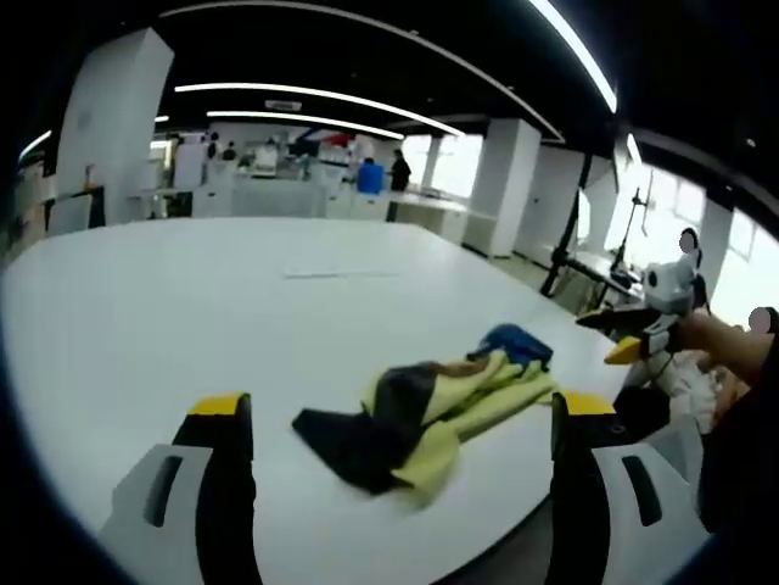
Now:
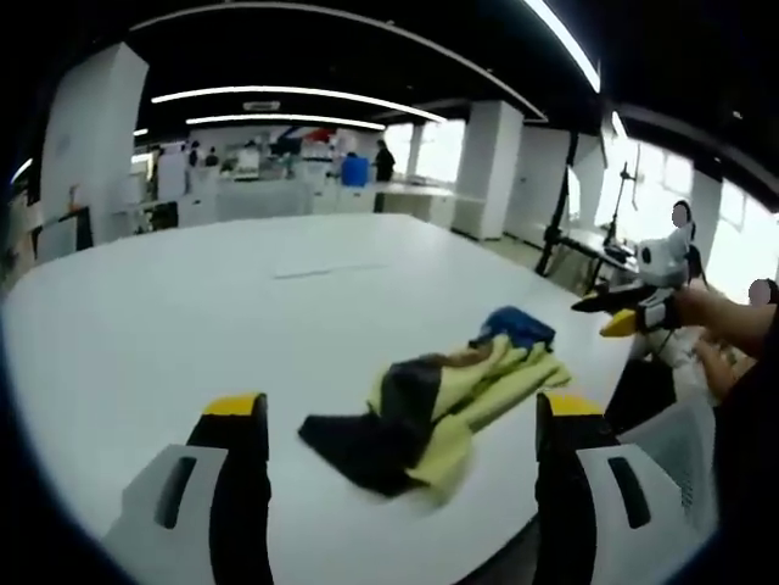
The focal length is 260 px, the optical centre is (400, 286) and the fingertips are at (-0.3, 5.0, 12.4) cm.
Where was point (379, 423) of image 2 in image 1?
[371, 422]
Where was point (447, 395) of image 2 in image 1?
[439, 402]
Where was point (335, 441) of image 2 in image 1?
[327, 437]
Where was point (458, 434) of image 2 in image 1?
[446, 441]
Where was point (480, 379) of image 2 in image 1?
[473, 391]
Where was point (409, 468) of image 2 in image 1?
[395, 469]
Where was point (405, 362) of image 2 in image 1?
[402, 368]
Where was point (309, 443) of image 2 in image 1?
[302, 436]
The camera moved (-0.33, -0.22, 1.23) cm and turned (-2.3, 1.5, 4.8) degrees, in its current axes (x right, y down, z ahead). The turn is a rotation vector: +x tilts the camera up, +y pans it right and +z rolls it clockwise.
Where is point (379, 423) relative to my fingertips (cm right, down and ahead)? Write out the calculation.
In image 1: (371, 422)
Lens distortion: too large to triangulate
Depth ~ 21.4 cm
Right of the camera ~ -1.9 cm
Down from the camera ~ 12.5 cm
From the fingertips = (right, down, depth) - fingertips = (-1.9, 12.5, 21.4) - (-0.3, 5.0, 12.4) = (-1.6, 7.5, 9.0) cm
Would the fingertips close on that exact spot? no
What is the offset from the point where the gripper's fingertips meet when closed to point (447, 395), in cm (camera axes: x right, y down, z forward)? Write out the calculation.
In image 1: (439, 402)
Lens distortion: small
Corrected for the turn = (439, 402) rotated by (2.3, -1.5, -4.8) degrees = (440, 386)
Disparity in y = 386 - 395 = -9 px, too small to triangulate
Depth ~ 24.6 cm
Right of the camera ~ 4.8 cm
Down from the camera ~ 11.1 cm
From the fingertips = (right, down, depth) - fingertips = (4.8, 11.1, 24.6) - (-0.3, 5.0, 12.4) = (5.1, 6.1, 12.2) cm
Would the fingertips close on that exact spot? no
